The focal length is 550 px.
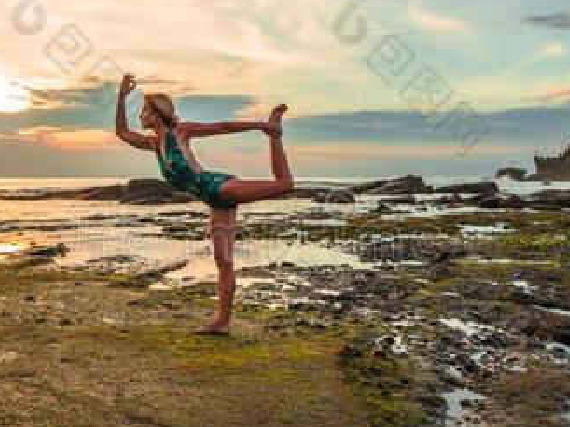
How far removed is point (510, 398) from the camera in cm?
582

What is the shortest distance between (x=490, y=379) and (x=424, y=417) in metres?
1.58

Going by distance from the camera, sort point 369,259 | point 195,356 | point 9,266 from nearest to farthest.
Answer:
1. point 195,356
2. point 9,266
3. point 369,259

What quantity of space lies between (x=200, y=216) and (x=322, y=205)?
17.4m

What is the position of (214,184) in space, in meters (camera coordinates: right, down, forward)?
(-0.91, -0.36, 6.88)

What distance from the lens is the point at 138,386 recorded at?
202 inches

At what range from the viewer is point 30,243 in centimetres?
2066

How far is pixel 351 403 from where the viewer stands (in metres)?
5.20

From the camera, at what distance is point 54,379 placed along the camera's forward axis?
17.0 ft

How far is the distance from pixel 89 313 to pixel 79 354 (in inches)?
104

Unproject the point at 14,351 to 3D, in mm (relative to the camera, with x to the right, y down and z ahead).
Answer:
(-3192, 1635, 6194)

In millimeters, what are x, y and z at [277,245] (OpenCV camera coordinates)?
(-343, 1237, 20664)

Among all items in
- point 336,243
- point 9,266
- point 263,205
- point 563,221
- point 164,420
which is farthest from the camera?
point 263,205

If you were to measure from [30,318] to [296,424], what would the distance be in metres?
5.26

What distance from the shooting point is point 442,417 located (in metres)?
5.32

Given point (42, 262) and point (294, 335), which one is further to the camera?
point (42, 262)

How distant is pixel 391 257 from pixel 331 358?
35.9 ft

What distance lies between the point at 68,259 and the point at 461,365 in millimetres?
12812

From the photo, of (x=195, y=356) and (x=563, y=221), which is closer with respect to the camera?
(x=195, y=356)

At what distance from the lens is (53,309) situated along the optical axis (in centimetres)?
872

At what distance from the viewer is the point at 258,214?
40088mm

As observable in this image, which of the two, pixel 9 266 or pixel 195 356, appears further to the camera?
pixel 9 266

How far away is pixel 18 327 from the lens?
24.3 feet
